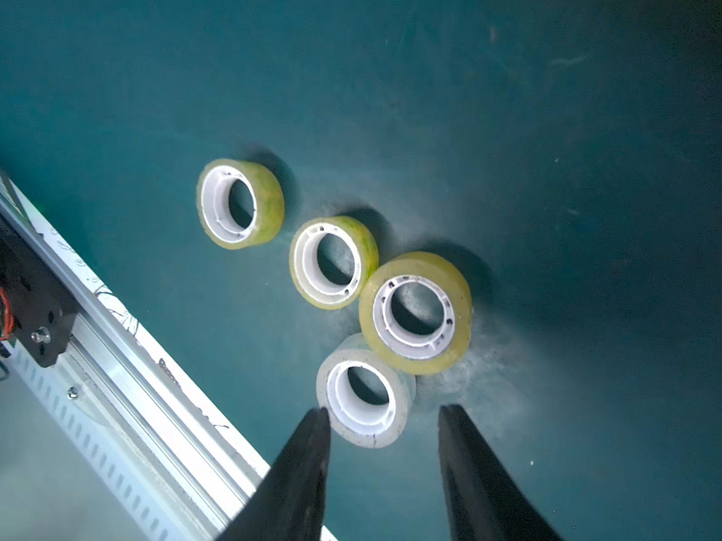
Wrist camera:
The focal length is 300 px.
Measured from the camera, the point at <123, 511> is 0.271 m away.
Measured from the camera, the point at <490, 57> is 0.118 m away.
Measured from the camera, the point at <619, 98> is 0.105 m away.
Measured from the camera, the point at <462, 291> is 0.125 m away.
